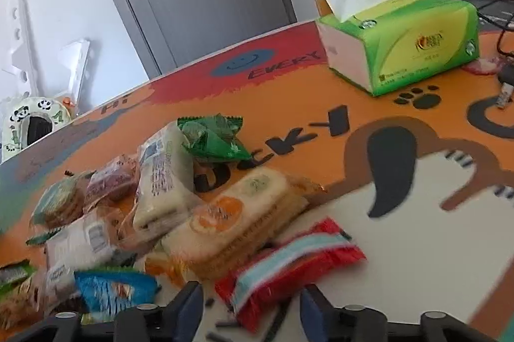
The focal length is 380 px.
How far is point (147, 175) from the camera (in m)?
0.248
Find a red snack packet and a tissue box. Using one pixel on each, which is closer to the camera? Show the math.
Red snack packet: pixel (289, 269), depth ≈ 16.8 cm
Tissue box: pixel (404, 42), depth ≈ 26.5 cm
Comparison: 16.8 < 26.5
Closer: red snack packet
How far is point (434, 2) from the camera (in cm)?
26.6
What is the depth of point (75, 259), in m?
0.204
